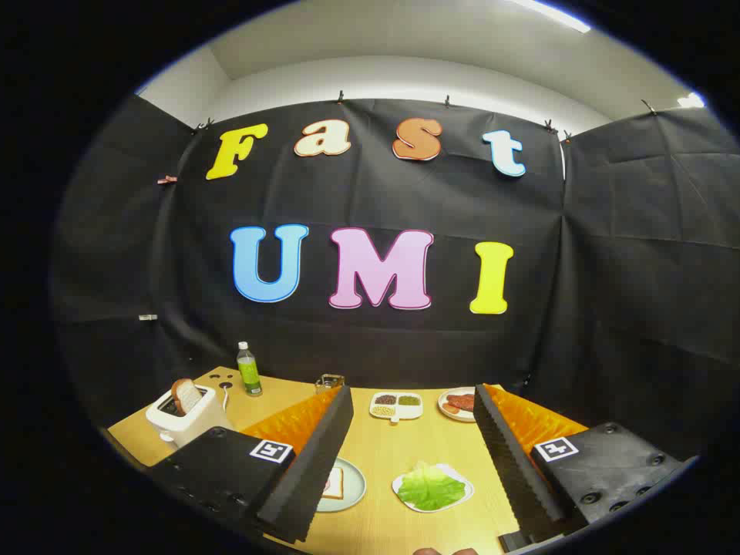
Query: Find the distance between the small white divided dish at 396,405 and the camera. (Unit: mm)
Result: Approximately 668 mm.
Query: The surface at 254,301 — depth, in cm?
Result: Maybe 92.2 cm.
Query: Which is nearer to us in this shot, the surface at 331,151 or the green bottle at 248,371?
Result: That's the green bottle at 248,371.
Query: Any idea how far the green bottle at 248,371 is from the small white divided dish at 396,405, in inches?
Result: Around 19.3 in, point to point.
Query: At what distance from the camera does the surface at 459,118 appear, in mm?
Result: 864 mm, roughly.
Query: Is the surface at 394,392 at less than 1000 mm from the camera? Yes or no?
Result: yes
